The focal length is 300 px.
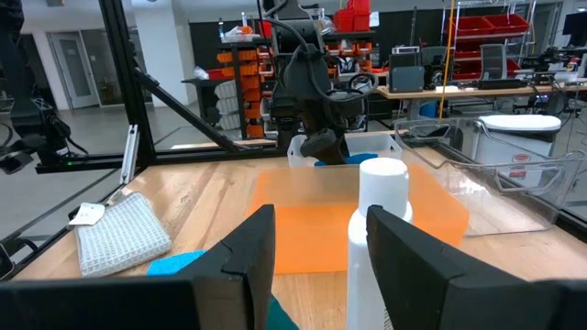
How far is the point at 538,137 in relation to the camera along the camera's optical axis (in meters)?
1.782

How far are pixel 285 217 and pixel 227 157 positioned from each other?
467 mm

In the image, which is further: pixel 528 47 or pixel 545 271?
pixel 528 47

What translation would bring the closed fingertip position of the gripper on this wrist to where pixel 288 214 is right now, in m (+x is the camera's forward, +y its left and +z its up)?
(0.204, 0.020, -0.033)

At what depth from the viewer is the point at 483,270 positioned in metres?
0.062

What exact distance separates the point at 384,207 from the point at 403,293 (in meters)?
0.081

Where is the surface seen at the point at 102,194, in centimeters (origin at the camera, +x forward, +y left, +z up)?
(62.0, 40.8, -6.0)

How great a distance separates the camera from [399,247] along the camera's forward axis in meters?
0.079

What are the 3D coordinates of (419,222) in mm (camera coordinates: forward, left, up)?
(328, -134, -62)

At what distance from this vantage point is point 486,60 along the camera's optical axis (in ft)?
8.253

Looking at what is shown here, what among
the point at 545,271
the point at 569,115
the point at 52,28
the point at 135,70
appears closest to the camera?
the point at 545,271

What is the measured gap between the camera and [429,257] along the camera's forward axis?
68mm

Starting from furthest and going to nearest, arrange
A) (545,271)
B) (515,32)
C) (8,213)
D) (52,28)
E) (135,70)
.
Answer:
(52,28)
(515,32)
(8,213)
(135,70)
(545,271)

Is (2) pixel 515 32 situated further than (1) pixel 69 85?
No

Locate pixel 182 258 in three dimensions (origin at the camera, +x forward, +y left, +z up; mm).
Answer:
(348, 134, -108)

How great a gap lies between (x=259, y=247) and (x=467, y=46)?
4.188 metres

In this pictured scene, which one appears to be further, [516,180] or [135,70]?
[135,70]

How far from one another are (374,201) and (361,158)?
0.384 metres

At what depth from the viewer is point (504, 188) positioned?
0.405 metres

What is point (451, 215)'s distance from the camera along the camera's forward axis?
1.068 ft

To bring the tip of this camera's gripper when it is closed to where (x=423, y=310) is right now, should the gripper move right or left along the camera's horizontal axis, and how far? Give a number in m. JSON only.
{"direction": "right", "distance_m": 0.018}

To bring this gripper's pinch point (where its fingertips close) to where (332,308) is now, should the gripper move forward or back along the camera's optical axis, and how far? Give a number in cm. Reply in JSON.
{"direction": "forward", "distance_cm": 18.6}

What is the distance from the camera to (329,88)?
43.7 cm

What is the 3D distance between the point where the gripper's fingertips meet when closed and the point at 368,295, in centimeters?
8.0

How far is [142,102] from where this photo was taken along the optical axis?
0.697 meters

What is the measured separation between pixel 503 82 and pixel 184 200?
2.577 m

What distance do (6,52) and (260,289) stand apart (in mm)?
863
